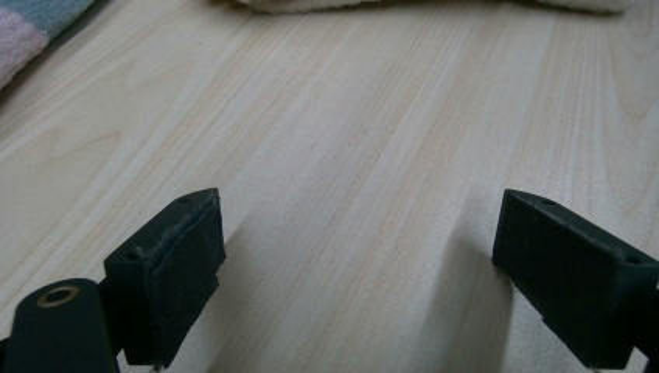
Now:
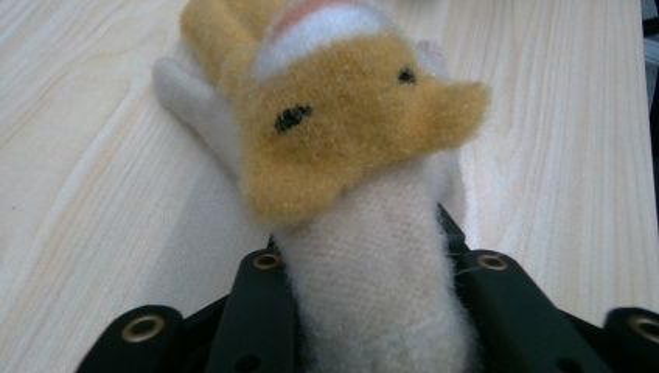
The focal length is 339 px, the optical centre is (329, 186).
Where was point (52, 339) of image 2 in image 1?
[223, 131]
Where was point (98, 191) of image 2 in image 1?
[265, 41]
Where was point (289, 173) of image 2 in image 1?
out of view
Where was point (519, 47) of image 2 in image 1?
out of view
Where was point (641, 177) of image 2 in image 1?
out of view
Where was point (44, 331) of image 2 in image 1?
[217, 125]
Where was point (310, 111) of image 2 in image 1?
out of view
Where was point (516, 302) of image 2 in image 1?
on the gripper
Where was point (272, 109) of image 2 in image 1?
out of view
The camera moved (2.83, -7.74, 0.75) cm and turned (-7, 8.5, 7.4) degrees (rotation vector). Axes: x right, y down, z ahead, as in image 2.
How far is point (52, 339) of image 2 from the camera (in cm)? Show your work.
In image 1: (223, 131)
Lens distortion: small
Without the rotation = (223, 131) rotated by (7, -8.5, -7.4) degrees = (151, 102)
Parallax in y = 102 - 339 = -237 px
Pixels from centre = 102 - 186 = -84 px
Depth = (focal length * move down - pixels from centre * move ahead) / parallax = (339 * (-7.74) - (-84) * 0.75) / (-237) = (-2623.86 - (-63)) / (-237) = -2560.86 / (-237) = 10.8 cm
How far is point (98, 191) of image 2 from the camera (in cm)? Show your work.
In image 1: (265, 41)
Lens distortion: small
Without the rotation = (265, 41) rotated by (7, -8.5, -7.4) degrees = (182, -5)
Parallax in y = -5 - 191 = -196 px
Pixels from centre = -5 - 186 = -191 px
Depth = (focal length * move down - pixels from centre * move ahead) / parallax = (339 * (-7.74) - (-191) * 0.75) / (-196) = (-2623.86 - (-143.25)) / (-196) = -2480.61 / (-196) = 12.7 cm
